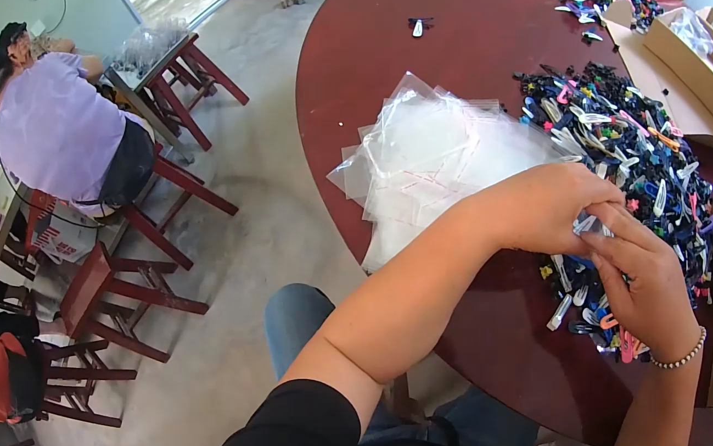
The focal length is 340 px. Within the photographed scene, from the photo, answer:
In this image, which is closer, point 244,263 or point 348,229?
point 348,229

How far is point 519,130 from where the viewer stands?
1.281 ft

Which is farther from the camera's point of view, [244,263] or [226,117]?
[226,117]

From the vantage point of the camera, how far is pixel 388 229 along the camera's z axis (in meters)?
0.378

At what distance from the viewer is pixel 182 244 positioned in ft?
4.691

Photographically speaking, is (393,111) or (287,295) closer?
(393,111)

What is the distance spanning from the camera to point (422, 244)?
29.2 centimetres

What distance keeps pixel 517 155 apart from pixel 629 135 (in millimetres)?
166

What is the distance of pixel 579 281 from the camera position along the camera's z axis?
0.319 metres

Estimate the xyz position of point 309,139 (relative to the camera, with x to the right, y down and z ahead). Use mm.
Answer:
(-66, -116, 458)

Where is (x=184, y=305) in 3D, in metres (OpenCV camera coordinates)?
(-0.679, 0.306, 1.173)

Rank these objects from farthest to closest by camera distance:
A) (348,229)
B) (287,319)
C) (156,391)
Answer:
(156,391)
(287,319)
(348,229)

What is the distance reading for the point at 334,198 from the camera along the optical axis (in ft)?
1.355

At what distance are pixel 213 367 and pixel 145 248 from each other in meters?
0.678

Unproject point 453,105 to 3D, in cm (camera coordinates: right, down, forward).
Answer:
(12.7, -16.1, 42.4)

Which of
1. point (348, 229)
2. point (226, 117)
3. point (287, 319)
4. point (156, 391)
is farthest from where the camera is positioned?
point (226, 117)

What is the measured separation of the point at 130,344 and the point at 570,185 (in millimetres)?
1506

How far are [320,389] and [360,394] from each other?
0.038 meters

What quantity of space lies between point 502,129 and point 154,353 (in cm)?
149.2

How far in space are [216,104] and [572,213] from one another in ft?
6.455

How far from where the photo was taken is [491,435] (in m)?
0.442

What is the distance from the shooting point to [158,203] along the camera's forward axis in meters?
1.579

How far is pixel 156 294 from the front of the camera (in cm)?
104.7
